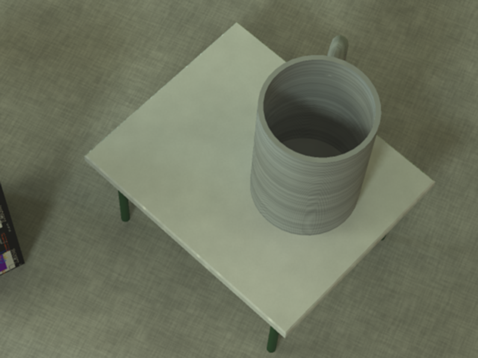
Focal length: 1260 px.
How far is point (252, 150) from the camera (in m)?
0.793
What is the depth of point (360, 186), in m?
0.747
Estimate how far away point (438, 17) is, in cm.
95.2
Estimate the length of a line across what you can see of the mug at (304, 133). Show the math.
Actual size ≈ 6.6 cm
Edges: (255, 128), (374, 140)
Size in the image = √((374 − 255)² + (140 − 128)²) = 120 px
